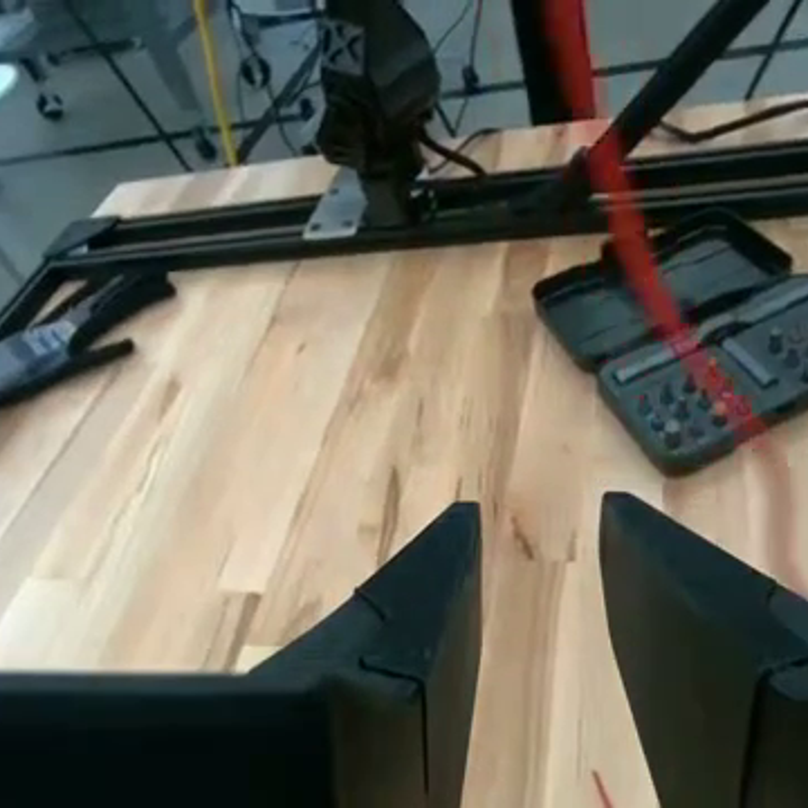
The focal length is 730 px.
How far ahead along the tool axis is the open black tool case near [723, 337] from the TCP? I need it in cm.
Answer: Projected onto the approach axis, the distance from the fingertips to the open black tool case near [723, 337] comes to 33.5 centimeters.
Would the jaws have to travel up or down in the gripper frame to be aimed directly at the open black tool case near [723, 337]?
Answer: For pointing at the open black tool case near [723, 337], the required vertical shift in the gripper frame is down.
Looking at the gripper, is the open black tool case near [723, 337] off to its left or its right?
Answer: The lateral correction needed for the open black tool case near [723, 337] is to the right.
